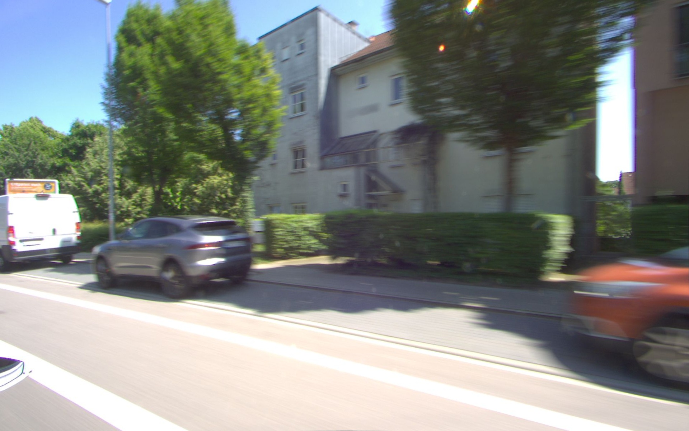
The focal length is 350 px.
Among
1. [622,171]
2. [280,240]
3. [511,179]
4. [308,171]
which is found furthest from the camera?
[622,171]

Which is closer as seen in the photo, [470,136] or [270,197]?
[470,136]

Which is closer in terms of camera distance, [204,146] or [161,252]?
[161,252]

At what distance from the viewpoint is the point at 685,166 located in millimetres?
10387

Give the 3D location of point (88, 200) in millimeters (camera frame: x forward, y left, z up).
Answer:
(26471, 19237, 1551)

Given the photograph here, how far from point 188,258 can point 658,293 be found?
7007mm

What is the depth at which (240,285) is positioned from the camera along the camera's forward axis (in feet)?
27.1

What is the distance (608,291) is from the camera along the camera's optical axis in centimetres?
377

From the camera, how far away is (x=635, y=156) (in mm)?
10895

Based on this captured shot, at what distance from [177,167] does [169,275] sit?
1027 centimetres

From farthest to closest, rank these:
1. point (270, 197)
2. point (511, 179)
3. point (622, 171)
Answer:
point (622, 171) → point (270, 197) → point (511, 179)

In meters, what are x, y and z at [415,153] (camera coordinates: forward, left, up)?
(15.63, -3.14, 2.92)

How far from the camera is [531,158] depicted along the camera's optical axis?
12.7 metres

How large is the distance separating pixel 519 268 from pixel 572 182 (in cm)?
635

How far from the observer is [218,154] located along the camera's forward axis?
12.4 m

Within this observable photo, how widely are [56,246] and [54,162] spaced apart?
30.5 metres

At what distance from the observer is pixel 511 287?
731 cm

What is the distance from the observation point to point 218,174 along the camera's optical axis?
35.4 meters

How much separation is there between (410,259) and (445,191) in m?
7.15

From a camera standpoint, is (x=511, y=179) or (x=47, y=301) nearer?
(x=47, y=301)

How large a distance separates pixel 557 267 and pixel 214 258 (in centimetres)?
853

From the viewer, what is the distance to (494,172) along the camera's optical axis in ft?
44.3

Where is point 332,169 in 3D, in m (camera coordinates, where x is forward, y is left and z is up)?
(16.69, 0.59, 2.39)
